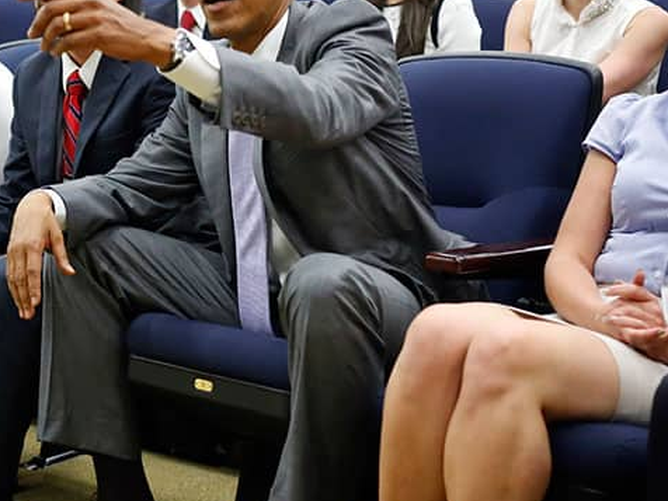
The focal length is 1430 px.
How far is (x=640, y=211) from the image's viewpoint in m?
2.15

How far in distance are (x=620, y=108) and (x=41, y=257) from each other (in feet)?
3.10

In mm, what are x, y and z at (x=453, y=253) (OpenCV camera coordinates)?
(179, 4, 2164)

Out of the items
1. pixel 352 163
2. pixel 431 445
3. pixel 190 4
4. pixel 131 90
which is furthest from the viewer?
pixel 190 4

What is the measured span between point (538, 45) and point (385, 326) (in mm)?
1551

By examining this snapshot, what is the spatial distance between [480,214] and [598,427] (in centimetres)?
74

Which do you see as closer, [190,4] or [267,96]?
[267,96]

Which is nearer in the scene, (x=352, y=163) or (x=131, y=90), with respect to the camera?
(x=352, y=163)

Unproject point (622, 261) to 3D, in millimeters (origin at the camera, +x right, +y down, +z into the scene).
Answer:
(424, 16, 2148)

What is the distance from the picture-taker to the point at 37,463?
2967mm

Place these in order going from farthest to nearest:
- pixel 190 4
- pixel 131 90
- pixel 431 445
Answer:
1. pixel 190 4
2. pixel 131 90
3. pixel 431 445

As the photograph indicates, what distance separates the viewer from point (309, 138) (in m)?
2.09

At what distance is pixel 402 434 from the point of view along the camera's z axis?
188cm

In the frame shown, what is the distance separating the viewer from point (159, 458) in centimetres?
306

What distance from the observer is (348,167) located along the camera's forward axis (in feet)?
7.35

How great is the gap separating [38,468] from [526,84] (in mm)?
1299

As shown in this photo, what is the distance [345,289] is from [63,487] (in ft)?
3.70

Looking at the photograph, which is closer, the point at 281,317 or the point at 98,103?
the point at 281,317

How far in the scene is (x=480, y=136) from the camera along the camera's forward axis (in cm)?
255

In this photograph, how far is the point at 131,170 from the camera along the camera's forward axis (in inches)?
97.2

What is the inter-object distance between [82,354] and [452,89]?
827 millimetres

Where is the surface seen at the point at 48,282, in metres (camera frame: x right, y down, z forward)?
(-0.46, 0.05, 2.30)

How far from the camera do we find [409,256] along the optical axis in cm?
230
